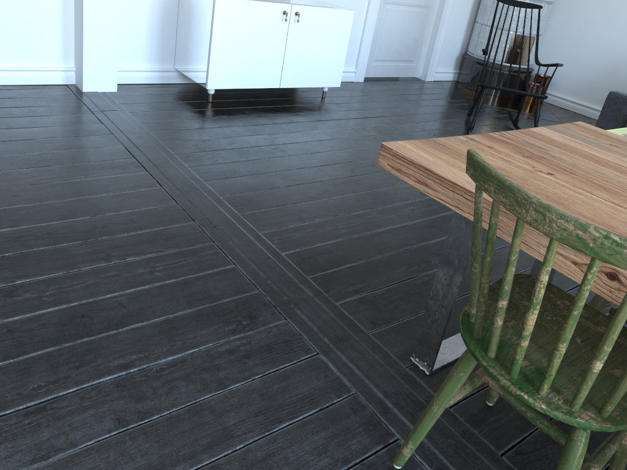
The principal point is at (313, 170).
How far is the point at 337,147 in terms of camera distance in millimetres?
3404

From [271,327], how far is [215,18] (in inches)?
94.1

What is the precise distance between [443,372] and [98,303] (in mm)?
1096

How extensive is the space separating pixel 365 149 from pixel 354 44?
6.29 feet

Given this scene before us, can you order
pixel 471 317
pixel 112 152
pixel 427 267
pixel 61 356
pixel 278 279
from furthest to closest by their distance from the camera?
pixel 112 152 > pixel 427 267 > pixel 278 279 > pixel 61 356 > pixel 471 317

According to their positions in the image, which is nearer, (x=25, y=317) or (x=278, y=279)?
(x=25, y=317)

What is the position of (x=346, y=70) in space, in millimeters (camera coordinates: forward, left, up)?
(5118, -311, 950)

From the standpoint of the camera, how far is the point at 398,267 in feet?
7.22

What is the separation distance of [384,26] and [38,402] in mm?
4639

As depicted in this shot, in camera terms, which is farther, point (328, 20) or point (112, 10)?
point (328, 20)

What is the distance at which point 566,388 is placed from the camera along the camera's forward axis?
1.03m

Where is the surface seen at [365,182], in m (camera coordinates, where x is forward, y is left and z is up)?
(2.96, -0.29, -0.07)

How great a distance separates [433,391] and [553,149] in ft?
2.61

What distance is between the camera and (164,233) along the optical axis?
2135mm

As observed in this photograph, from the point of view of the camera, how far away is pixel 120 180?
249 cm

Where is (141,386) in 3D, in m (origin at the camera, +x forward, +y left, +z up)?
(1.42, 0.46, -0.57)

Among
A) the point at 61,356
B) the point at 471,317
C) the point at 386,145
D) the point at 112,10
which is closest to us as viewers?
the point at 471,317

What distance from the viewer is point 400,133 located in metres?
3.94

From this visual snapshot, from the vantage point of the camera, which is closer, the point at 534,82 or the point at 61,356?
the point at 61,356

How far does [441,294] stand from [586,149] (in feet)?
2.05

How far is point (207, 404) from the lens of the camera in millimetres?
1405

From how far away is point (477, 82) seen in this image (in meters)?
5.78

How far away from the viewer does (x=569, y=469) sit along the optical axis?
1028 millimetres
